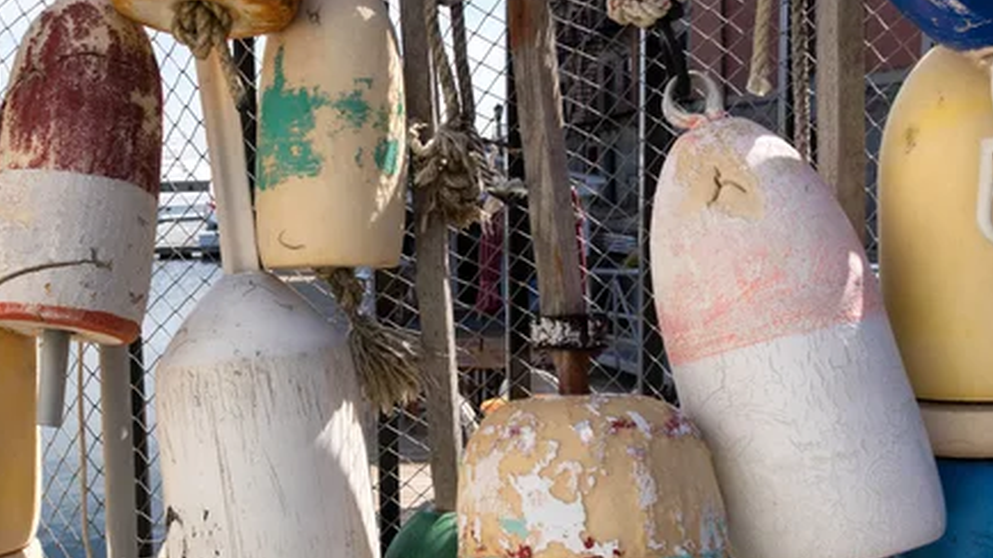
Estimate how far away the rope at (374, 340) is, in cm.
84.3
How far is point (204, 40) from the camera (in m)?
0.75
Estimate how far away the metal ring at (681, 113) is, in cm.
71.6
